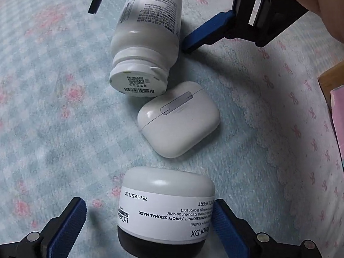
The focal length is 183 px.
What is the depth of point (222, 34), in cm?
10.8
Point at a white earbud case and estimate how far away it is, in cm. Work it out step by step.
Pixel: (178, 119)
Endpoints: (162, 94), (196, 143)
Apparent size = sqrt((196 - 162)^2 + (143 - 94)^2) = 60 px
Physical size: about 4.1 cm
Depth = focal length * physical size / apparent size = 183 * 4.1 / 60 = 12.5 cm
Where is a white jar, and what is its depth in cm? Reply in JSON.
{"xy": [165, 213], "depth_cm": 7.9}
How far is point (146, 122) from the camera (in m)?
0.121
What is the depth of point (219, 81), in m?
0.144
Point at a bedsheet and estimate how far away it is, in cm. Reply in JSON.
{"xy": [1, 119], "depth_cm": 12.0}
